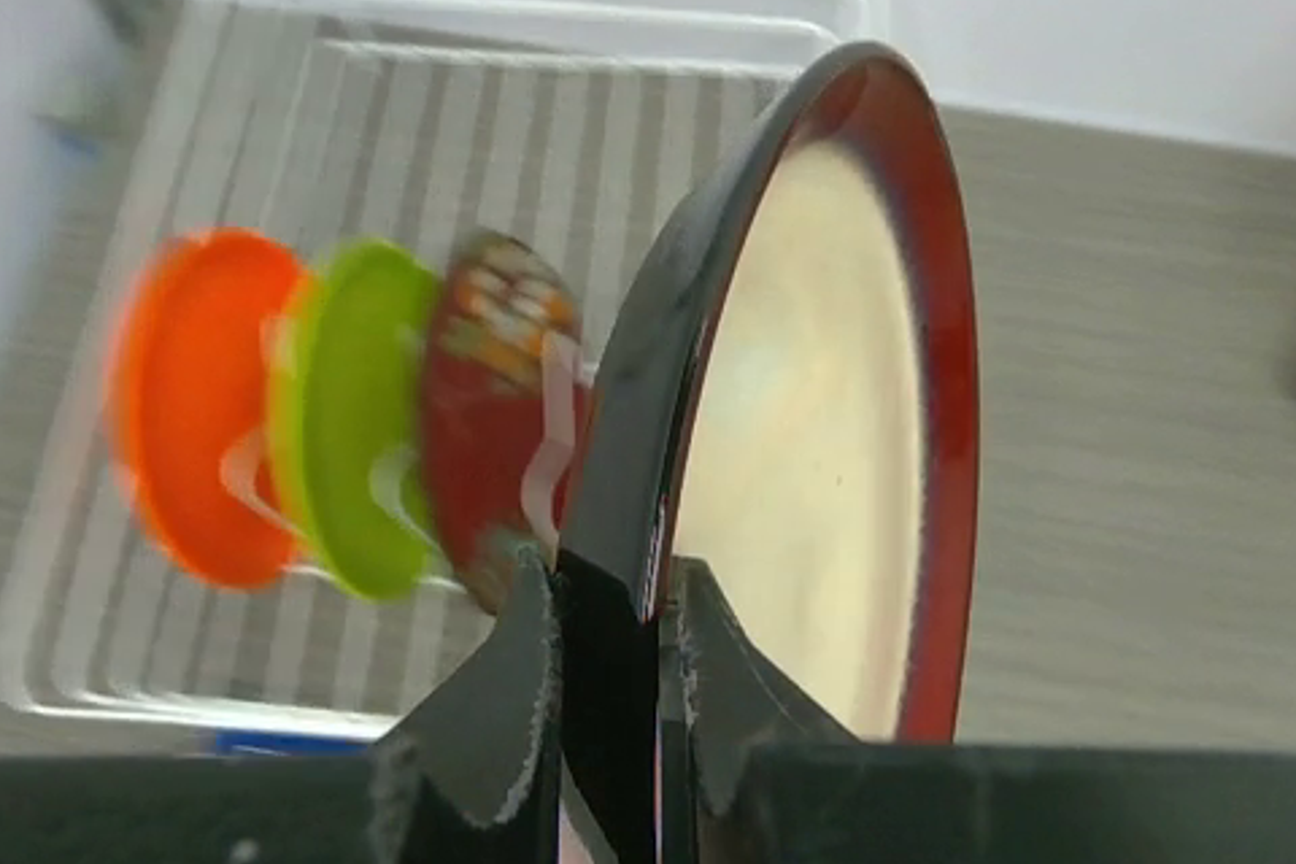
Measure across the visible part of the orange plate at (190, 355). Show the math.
Real size: about 13.8 cm
Opposite edges: (199, 572), (209, 232)
Size in pixels = sqrt((209 - 199)^2 + (572 - 232)^2) = 340 px
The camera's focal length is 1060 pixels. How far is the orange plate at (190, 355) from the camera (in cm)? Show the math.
Distance from the camera = focal length * real size / size in pixels = 1060 * 13.8 / 340 = 43.0 cm
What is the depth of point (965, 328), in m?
0.266
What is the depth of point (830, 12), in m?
0.552
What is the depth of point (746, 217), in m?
0.129
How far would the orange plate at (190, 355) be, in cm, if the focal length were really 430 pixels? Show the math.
Distance from the camera = focal length * real size / size in pixels = 430 * 13.8 / 340 = 17.5 cm
